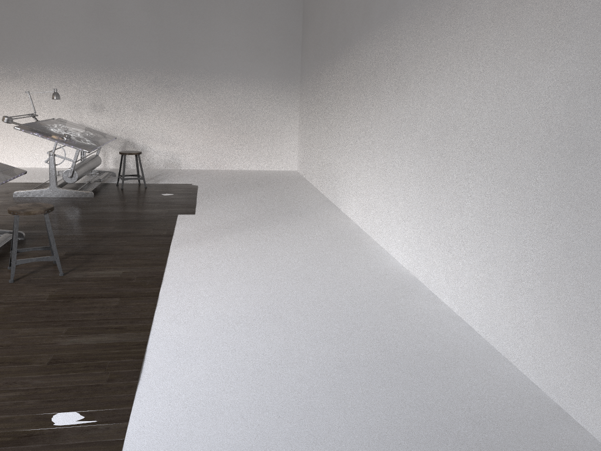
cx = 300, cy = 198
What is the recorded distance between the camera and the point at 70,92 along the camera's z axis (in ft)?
29.4

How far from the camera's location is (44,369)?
8.77 ft

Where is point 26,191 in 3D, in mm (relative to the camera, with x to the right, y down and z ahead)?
(-3517, -92, 6677)

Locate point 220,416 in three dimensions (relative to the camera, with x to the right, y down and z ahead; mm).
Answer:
(-358, 983, 2341)

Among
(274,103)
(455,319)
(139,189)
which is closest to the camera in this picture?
(455,319)

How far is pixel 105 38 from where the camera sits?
8.89m

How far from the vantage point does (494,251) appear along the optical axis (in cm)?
310

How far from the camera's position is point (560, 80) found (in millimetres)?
2527

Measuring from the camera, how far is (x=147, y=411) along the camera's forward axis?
7.74ft

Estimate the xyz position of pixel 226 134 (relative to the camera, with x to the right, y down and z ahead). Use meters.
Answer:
(-1.37, -1.17, 9.57)

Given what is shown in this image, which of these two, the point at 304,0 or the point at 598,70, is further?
the point at 304,0

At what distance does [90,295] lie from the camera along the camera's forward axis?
3.63 metres

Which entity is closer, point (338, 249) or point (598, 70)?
point (598, 70)

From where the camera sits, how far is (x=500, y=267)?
9.94ft

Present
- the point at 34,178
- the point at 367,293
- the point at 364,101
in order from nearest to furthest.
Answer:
the point at 367,293
the point at 364,101
the point at 34,178

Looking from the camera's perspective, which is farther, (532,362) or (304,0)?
(304,0)

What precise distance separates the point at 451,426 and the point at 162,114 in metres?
8.05

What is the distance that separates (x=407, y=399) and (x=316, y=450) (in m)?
0.60

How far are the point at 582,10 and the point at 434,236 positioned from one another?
195 cm

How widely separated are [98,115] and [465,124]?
7.39 m

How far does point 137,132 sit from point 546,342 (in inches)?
318

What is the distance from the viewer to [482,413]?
2.44m

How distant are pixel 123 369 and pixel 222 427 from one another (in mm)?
728
